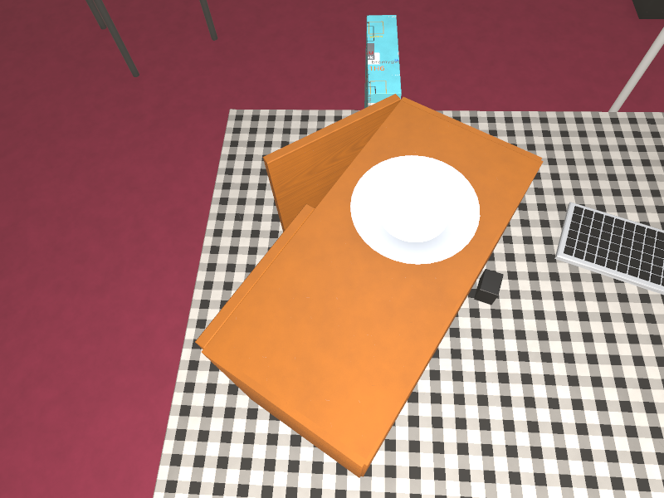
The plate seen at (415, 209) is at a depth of 609 millimeters.
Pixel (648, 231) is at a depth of 899 millimeters.
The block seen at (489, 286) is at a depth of 829 millimeters.
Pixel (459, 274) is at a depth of 569 millimeters.
